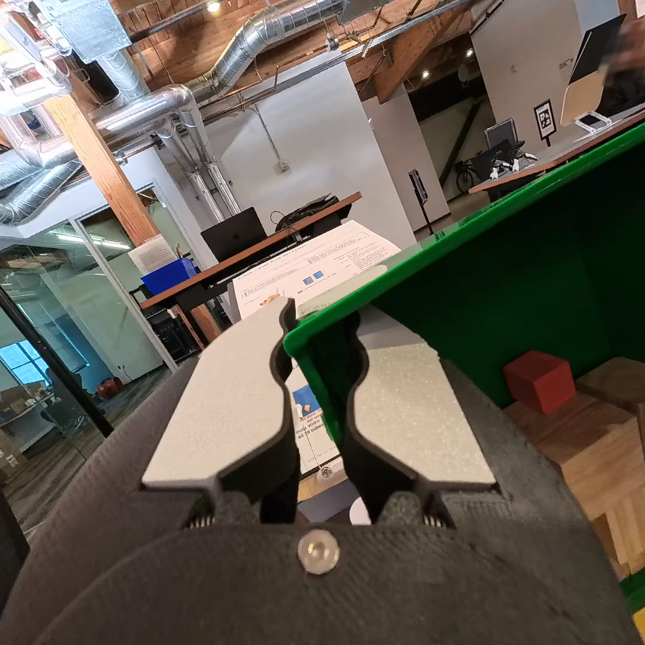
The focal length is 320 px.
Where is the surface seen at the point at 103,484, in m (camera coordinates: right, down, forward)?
(-0.042, 0.031, 0.061)

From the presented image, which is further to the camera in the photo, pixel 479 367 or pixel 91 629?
pixel 479 367

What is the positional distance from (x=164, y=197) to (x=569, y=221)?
4.149 m

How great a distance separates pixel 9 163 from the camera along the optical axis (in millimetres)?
2665

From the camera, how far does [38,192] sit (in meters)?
2.949

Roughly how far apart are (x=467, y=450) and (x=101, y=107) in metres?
3.659

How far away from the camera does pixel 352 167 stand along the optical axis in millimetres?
4605

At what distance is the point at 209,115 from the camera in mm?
3912

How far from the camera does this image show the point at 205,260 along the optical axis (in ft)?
12.569

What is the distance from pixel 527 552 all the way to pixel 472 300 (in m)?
0.167

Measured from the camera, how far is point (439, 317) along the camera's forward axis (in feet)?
0.645

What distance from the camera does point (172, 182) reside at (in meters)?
3.623

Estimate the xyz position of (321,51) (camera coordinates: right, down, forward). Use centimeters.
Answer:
(-0.3, -280.6, 340.6)

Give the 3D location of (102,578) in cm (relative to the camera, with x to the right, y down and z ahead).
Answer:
(-3.2, 3.7, 4.7)

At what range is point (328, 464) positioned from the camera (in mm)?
373

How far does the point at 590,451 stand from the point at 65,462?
216.12 inches

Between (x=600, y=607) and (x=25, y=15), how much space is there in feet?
9.872

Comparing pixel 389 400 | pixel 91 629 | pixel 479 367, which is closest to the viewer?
pixel 91 629

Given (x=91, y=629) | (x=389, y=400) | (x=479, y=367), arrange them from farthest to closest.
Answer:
(x=479, y=367), (x=389, y=400), (x=91, y=629)

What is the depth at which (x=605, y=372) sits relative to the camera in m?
0.210

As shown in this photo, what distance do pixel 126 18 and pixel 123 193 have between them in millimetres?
1785

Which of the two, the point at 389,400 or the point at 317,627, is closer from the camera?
the point at 317,627
